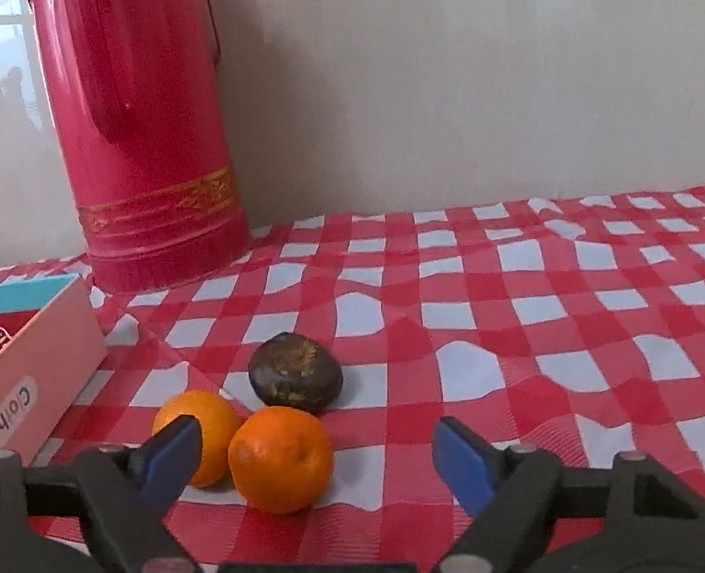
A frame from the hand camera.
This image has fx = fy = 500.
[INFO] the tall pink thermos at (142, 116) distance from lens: 33.0 centimeters.
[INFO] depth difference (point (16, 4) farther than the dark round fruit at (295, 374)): 19.8 centimeters.
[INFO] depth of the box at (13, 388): 19.6 centimeters.
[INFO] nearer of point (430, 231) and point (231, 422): Point (231, 422).
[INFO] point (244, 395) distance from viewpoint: 24.3 centimeters.
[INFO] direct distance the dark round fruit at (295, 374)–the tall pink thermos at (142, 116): 23.4 centimeters.
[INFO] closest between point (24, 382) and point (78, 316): Point (24, 382).
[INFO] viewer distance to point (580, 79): 42.7 centimeters.
